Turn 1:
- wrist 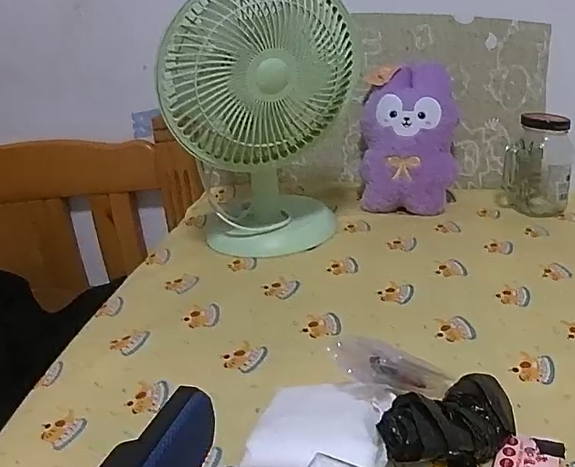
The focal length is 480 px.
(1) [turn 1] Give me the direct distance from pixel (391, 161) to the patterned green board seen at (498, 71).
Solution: Around 23.5 cm
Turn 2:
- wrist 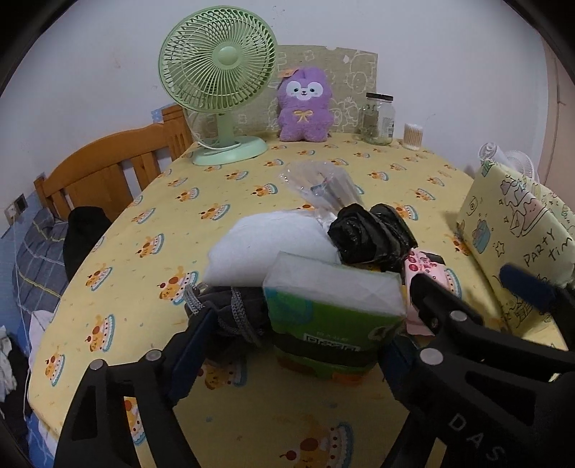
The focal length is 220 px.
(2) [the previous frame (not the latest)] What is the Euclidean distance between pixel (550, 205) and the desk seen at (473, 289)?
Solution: Around 25.3 cm
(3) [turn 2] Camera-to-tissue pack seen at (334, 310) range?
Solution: Around 7.4 cm
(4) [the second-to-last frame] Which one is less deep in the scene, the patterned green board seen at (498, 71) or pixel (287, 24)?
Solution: Pixel (287, 24)
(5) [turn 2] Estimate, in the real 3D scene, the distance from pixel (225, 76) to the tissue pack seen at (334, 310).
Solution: Around 37.9 cm
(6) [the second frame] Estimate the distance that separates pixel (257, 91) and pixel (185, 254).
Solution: Around 33.6 cm
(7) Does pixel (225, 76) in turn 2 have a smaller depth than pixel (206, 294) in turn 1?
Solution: Yes
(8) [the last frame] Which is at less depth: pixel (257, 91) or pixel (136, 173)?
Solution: Pixel (257, 91)
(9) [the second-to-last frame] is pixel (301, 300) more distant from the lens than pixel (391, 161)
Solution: No
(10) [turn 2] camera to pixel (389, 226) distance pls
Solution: Around 15.1 cm
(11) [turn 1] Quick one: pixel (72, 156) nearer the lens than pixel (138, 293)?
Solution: No
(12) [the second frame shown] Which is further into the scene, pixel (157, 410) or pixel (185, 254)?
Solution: Pixel (185, 254)
